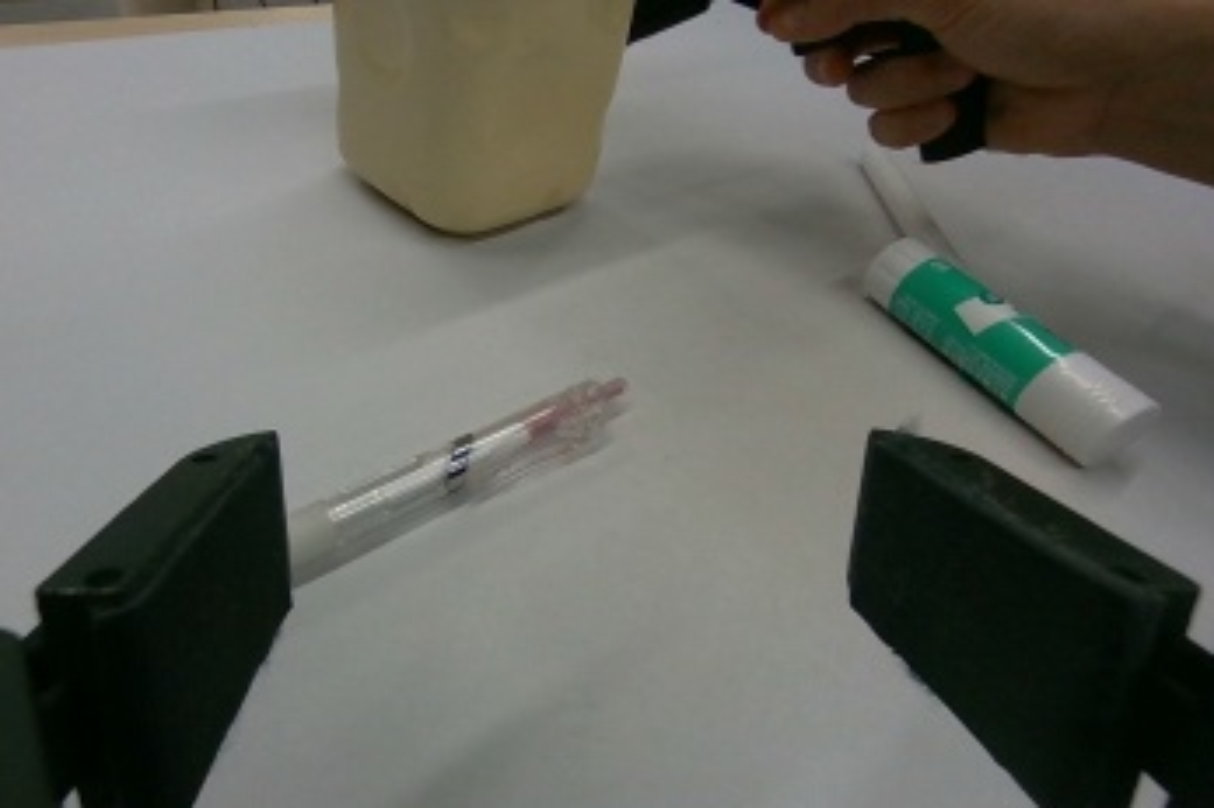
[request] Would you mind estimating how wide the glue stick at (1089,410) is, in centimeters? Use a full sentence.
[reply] To fit around the glue stick at (1089,410), the fingers should spread 2.5 cm.
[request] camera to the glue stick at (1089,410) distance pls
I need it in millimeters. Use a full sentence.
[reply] Looking through the camera, the glue stick at (1089,410) is about 223 mm away.
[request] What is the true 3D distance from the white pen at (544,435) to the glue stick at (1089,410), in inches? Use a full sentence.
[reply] The glue stick at (1089,410) lies at a distance from the white pen at (544,435) of about 6.4 in.
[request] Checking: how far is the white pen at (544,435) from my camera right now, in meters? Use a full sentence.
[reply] From the viewpoint of this photo, the white pen at (544,435) is 0.209 m away.
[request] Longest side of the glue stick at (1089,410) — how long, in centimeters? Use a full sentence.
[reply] The actual length of the glue stick at (1089,410) is close to 9.7 cm.
